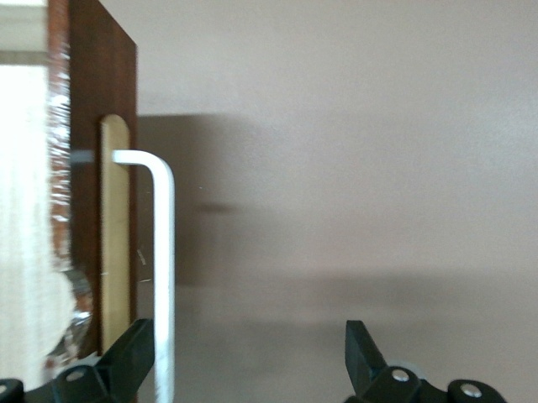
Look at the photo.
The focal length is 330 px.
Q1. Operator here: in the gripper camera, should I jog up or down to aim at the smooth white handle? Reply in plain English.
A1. Nudge it up.

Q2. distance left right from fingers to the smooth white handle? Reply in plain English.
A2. Best guess: 2.2 inches left.

